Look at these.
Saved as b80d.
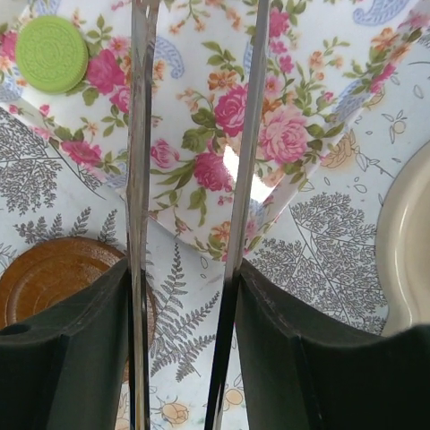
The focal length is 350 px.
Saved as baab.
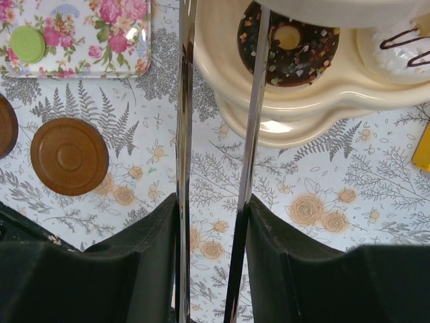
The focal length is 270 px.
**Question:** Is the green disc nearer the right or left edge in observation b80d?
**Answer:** Left.

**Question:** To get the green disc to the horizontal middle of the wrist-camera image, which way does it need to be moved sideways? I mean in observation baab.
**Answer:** Right.

